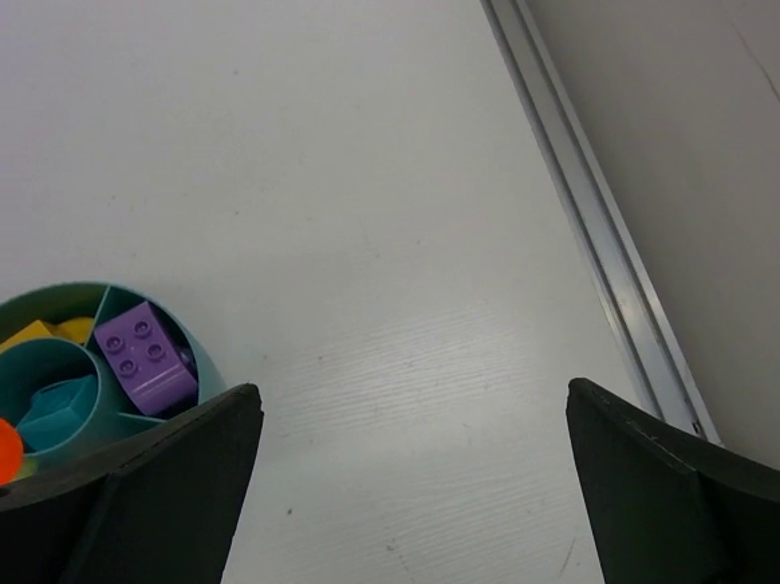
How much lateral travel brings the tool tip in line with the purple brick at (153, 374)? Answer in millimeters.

That's 146 millimeters to the left.

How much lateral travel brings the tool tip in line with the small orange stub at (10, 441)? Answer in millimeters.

That's 165 millimeters to the left.

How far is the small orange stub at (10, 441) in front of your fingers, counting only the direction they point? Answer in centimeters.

Close to 2.0 centimeters.

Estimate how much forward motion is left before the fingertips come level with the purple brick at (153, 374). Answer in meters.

Something like 0.083 meters.

